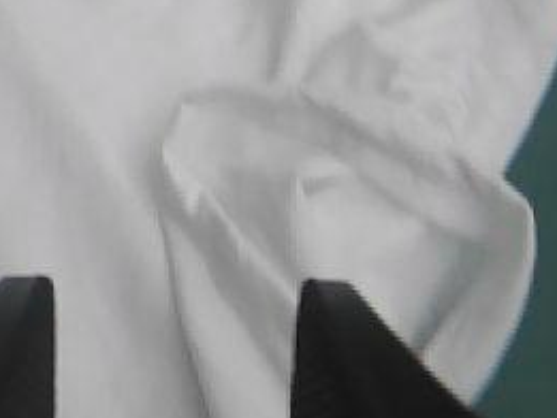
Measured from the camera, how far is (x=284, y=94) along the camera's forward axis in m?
0.341

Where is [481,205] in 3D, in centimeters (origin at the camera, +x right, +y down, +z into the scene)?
(6.3, -0.2, 34.3)

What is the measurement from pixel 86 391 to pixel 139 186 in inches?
2.50

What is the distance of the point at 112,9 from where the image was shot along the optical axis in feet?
1.115

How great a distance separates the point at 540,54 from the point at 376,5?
55 millimetres

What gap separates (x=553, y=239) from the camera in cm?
34.4

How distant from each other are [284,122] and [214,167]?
0.028 metres

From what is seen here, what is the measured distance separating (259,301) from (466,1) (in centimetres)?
12.2

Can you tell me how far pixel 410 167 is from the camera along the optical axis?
0.342 m

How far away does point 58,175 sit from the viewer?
1.073ft

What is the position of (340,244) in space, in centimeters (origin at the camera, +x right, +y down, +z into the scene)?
(1.9, 1.1, 33.5)

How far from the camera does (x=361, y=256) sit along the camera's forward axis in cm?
33.6

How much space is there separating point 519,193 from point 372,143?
48mm

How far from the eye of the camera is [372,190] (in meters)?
0.339

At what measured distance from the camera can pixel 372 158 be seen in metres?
0.341

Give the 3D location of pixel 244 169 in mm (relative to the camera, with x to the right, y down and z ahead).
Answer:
(-11, -12, 335)

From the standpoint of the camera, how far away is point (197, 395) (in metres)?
0.325

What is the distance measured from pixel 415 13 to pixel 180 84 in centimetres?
8.2
